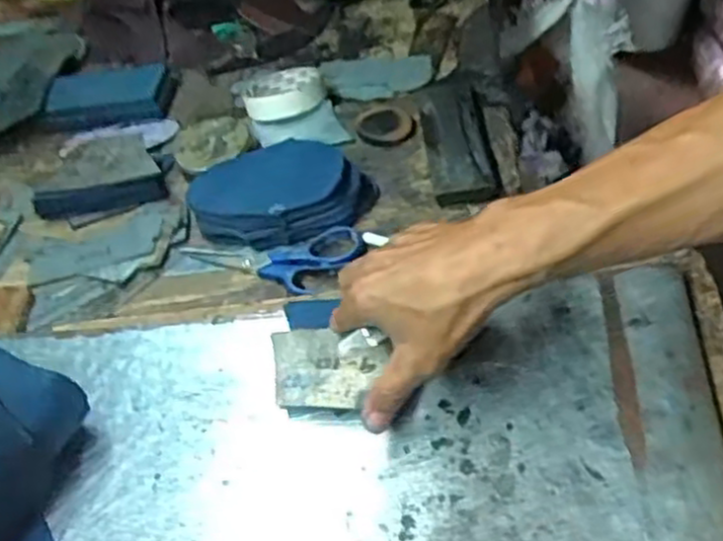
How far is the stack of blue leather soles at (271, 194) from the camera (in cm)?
67.9
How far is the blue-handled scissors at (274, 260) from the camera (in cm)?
65.2
